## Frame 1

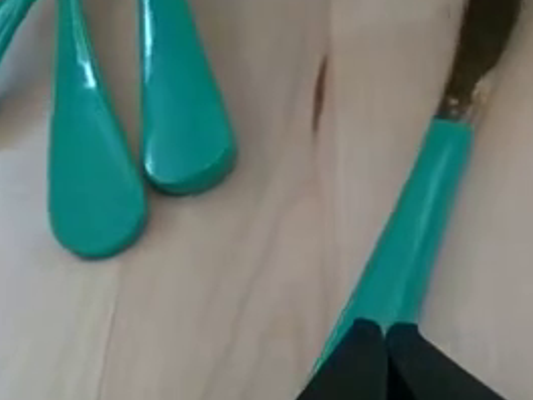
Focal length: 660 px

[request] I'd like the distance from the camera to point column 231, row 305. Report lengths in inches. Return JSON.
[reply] {"estimate_in": 6}
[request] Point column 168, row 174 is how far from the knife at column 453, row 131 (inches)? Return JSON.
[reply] {"estimate_in": 3}
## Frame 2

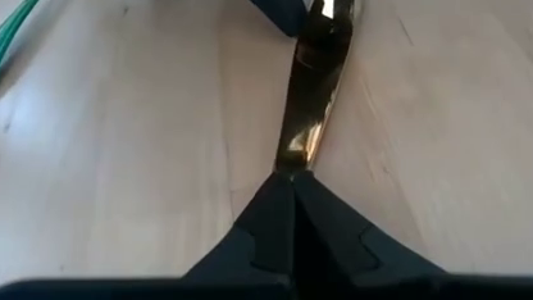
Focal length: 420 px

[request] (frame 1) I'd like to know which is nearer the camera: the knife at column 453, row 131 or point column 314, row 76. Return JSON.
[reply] {"estimate": "knife at column 453, row 131"}
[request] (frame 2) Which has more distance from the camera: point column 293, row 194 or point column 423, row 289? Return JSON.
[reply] {"estimate": "point column 293, row 194"}
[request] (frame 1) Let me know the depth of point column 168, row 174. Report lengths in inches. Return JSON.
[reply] {"estimate_in": 6}
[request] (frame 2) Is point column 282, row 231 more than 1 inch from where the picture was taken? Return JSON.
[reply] {"estimate": true}
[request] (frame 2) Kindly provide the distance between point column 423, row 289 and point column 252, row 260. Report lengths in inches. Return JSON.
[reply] {"estimate_in": 1}
